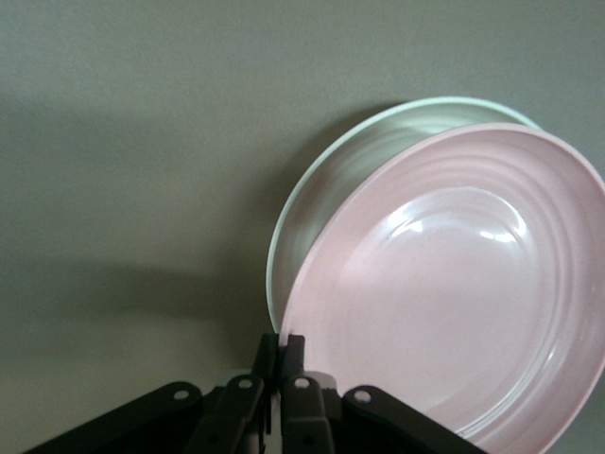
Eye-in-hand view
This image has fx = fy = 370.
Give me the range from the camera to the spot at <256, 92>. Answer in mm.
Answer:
192
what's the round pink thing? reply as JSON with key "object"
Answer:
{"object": "plate"}
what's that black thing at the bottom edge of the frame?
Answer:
It's the gripper, with its two jaws pointing up into the frame.
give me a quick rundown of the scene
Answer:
A pink plate overlaps a pale greenish-white dish on the right side of a plain grey surface. The black gripper reaches in from the bottom, with its tips at the pink rim. The left side is empty apart from some soft shadows.
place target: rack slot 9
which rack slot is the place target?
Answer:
The place target is rack slot 9.
